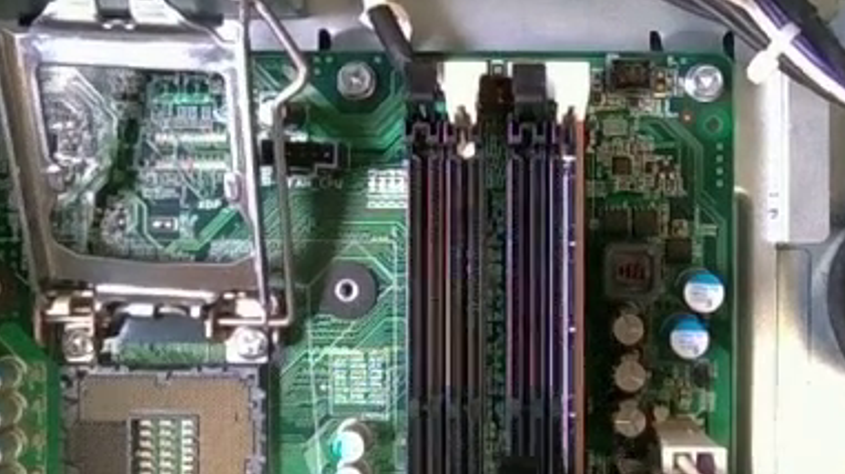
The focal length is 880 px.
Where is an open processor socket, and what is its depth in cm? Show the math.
Location: (165, 455)
Edge pixels: (67, 468), (262, 468)
Apparent span = 262 - 67 = 195 px
Physical span ~ 4.0 cm
Depth = focal length * physical span / apparent span = 880 * 4.0 / 195 = 18.1 cm
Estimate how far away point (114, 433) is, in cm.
18.0
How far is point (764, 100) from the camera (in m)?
0.192
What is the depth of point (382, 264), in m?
0.183
